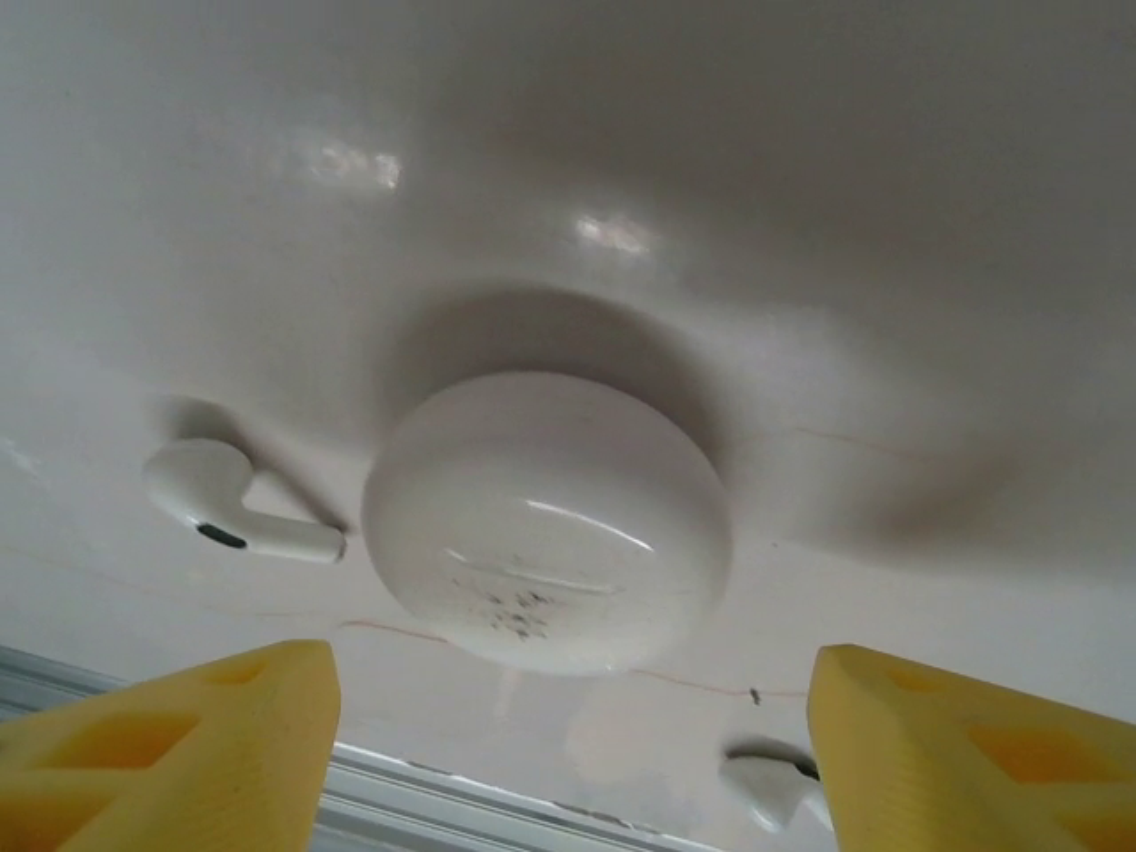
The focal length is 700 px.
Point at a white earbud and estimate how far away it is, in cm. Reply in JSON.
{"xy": [199, 478], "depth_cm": 10.4}
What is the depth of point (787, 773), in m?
0.144
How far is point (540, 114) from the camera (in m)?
0.069
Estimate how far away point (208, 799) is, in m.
0.062
